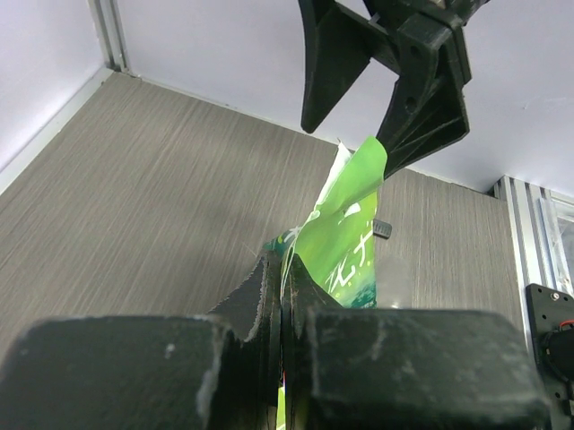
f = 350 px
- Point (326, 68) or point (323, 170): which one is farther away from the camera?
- Looks like point (323, 170).
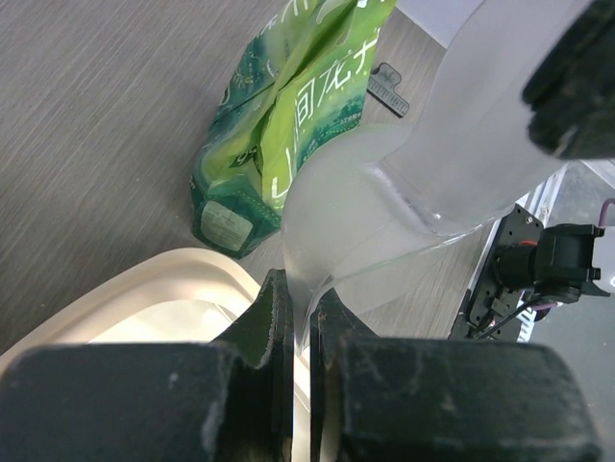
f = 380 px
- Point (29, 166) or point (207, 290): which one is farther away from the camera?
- Looks like point (29, 166).
